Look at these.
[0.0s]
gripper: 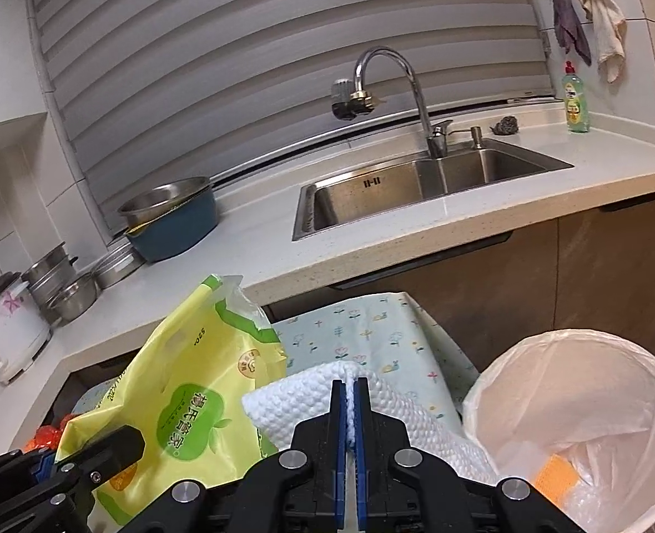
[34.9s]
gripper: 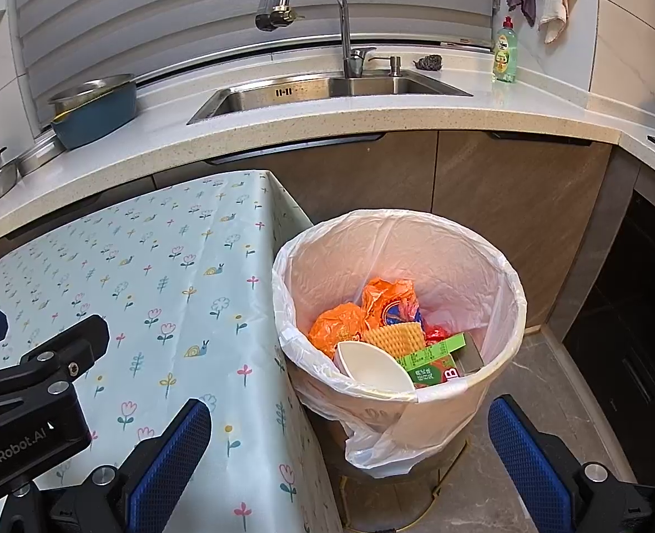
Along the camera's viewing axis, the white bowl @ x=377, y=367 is 290 millimetres out.
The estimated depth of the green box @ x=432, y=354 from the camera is 316 millimetres.
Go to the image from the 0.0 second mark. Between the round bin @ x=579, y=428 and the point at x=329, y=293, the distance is 424 millimetres.
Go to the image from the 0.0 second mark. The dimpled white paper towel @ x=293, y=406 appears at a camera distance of 129 millimetres.
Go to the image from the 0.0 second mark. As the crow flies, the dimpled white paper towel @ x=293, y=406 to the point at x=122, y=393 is 87 millimetres.
